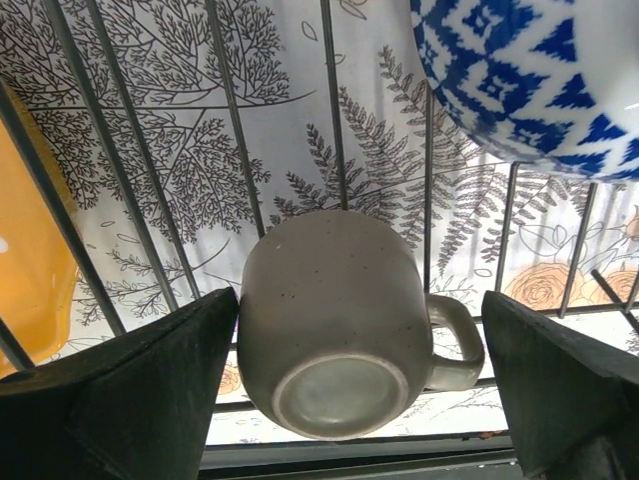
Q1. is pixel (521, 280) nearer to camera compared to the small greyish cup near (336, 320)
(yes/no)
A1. no

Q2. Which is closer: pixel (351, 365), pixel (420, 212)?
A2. pixel (351, 365)

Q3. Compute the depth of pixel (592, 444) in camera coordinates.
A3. 2.8 inches

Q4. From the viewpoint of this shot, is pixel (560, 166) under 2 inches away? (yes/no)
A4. no

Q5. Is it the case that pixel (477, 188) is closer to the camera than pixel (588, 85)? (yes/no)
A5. no

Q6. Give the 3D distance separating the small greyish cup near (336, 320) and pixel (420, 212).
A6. 3.3 inches

